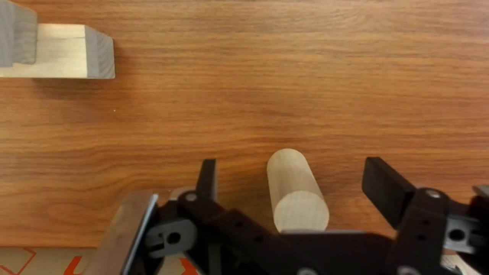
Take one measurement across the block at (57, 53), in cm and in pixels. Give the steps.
True size ≈ 3.0 cm
Edges: (57, 78), (58, 24)
Size in the image = sqrt((58 - 57)^2 + (78 - 24)^2) = 54 px
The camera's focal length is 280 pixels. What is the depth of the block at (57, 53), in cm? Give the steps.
Depth = focal length * true size / size in the image = 280 * 3.0 / 54 = 15.6 cm
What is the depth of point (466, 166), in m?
0.222
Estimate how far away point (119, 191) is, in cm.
22.4
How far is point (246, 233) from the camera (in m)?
0.086
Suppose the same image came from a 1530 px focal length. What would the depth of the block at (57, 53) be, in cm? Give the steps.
Depth = focal length * true size / size in the image = 1530 * 3.0 / 54 = 85.0 cm
